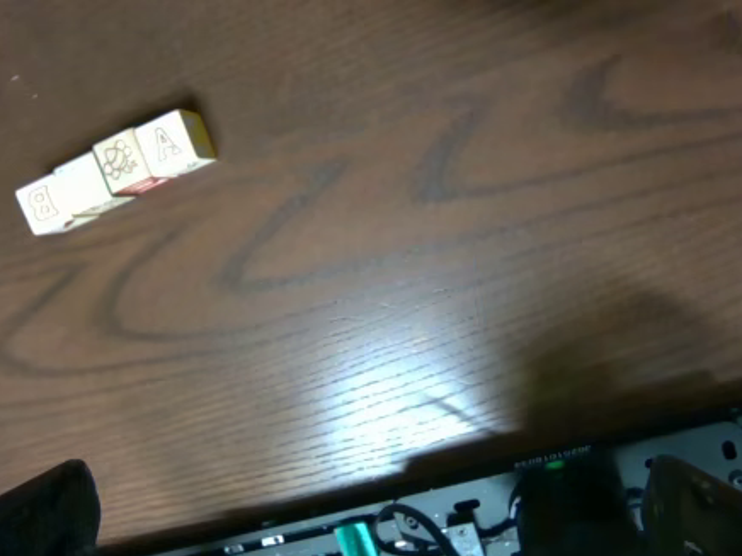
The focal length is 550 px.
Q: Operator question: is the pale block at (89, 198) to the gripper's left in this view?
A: yes
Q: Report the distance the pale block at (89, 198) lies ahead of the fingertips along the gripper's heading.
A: Close to 25.5 cm.
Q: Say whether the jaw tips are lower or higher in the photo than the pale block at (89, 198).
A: In the photo, the jaw tips appear lower than the pale block at (89, 198).
